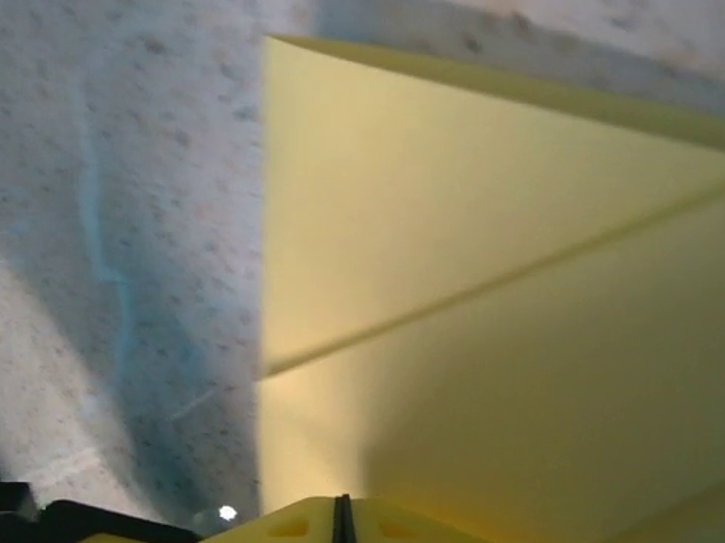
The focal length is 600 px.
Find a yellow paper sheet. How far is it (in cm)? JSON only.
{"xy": [548, 412], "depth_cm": 6.9}
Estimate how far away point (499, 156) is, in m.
0.066
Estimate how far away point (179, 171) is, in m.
0.125
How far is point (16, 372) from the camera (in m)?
0.284
